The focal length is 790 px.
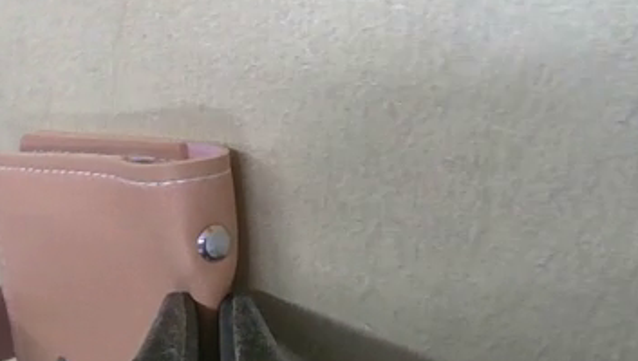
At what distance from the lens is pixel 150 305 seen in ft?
0.49

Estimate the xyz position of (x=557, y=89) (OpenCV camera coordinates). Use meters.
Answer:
(0.030, -0.011, 0.106)

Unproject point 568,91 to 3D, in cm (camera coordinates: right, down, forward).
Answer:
(3.1, -1.1, 10.5)

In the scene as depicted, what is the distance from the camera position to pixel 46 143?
7.09 inches

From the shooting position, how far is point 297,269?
0.470 ft

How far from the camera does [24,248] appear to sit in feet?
0.57

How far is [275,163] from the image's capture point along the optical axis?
13.9 cm

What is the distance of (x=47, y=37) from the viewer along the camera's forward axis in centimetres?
17.2

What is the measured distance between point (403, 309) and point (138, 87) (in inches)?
2.74

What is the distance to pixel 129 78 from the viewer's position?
0.518 feet

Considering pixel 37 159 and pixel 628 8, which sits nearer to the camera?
pixel 628 8

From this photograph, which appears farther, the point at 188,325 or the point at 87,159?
the point at 87,159

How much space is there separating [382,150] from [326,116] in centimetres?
1.2

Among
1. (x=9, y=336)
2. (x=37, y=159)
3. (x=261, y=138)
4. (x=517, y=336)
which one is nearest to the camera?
(x=517, y=336)

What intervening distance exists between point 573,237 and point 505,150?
15 mm

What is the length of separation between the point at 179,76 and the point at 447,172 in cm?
5.7

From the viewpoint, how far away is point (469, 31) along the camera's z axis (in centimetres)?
11.1

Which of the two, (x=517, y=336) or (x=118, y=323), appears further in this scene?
(x=118, y=323)

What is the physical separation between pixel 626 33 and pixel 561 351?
4.5cm

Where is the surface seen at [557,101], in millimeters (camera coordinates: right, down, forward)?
(30, -10, 106)

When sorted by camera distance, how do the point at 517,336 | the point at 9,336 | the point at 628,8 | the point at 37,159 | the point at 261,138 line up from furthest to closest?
the point at 9,336 > the point at 37,159 > the point at 261,138 > the point at 517,336 > the point at 628,8

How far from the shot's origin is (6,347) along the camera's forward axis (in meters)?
0.19
